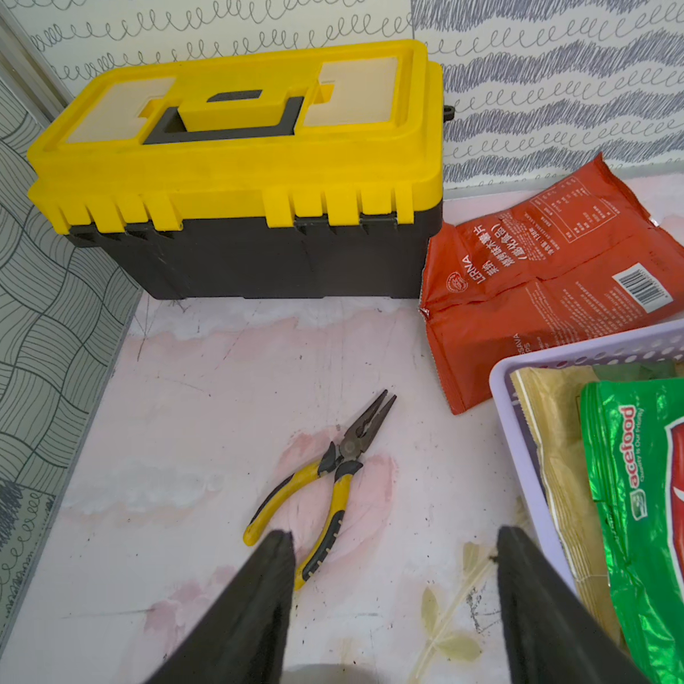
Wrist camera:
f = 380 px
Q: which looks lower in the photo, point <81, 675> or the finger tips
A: point <81, 675>
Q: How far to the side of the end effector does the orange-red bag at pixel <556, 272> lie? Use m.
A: right 0.168 meters
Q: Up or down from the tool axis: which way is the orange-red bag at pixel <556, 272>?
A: down
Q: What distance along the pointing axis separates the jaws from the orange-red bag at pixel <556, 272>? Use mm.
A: 320 millimeters
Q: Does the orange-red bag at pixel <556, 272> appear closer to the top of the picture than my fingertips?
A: yes
